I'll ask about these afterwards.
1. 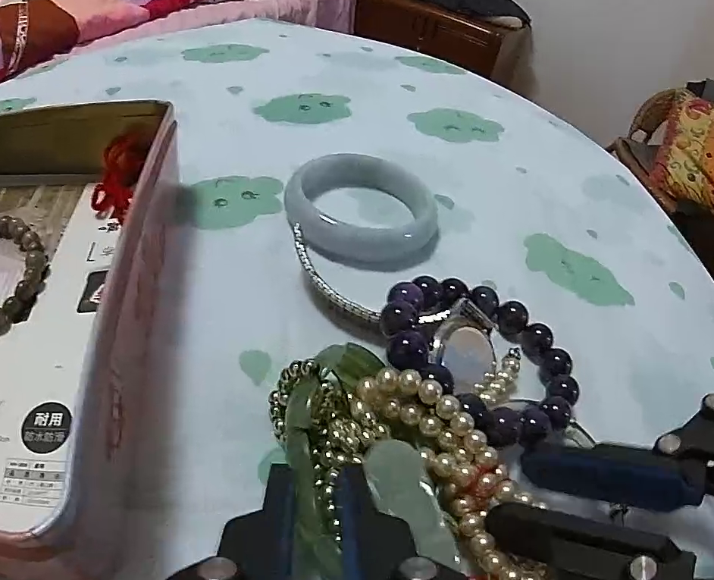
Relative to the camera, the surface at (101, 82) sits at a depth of 0.292 metres.
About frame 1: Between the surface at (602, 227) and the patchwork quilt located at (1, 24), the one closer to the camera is the surface at (602, 227).
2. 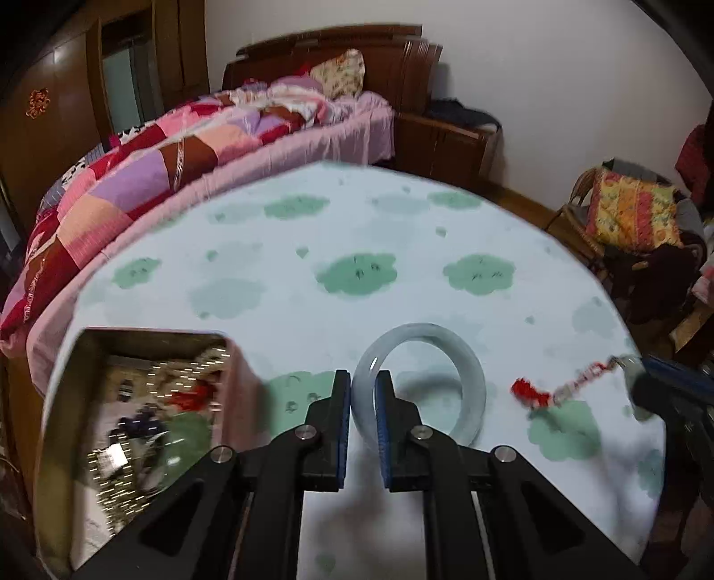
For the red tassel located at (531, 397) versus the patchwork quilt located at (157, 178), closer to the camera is the red tassel.
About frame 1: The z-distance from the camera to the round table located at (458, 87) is 0.363 metres.
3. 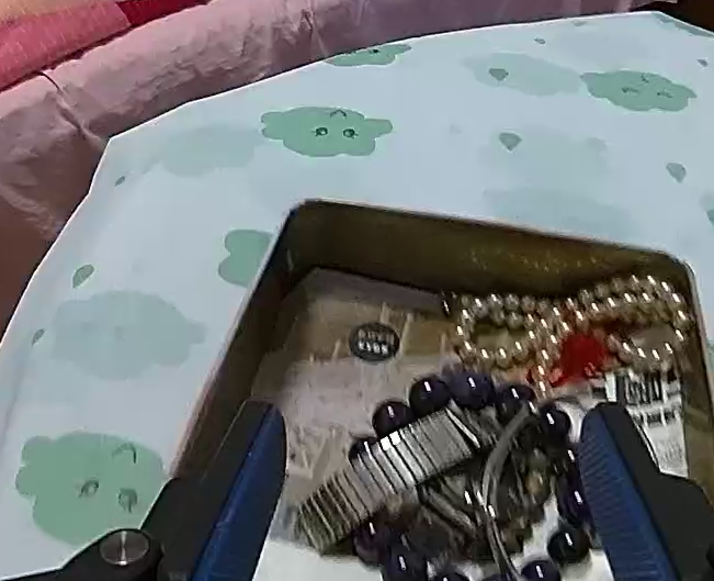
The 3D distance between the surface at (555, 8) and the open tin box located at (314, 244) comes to 1.093 metres.
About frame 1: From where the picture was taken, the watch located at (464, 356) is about 0.156 metres away.
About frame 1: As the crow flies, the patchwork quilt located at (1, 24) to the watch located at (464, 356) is 1.002 metres.
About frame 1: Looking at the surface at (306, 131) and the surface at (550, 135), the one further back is the surface at (550, 135).
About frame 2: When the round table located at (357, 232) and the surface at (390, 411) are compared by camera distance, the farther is the round table located at (357, 232).
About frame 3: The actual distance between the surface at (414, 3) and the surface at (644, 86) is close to 0.654 metres.
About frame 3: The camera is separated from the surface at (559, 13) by 1.161 metres.
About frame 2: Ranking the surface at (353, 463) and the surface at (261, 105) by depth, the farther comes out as the surface at (261, 105).
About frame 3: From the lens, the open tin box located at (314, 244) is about 0.258 metres away.
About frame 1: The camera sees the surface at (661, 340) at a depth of 0.201 metres.
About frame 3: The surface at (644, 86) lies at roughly 0.370 metres from the camera.
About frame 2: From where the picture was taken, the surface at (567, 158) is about 1.088 metres away.
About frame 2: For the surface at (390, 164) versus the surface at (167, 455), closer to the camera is the surface at (167, 455).
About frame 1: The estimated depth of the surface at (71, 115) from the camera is 0.187 metres.
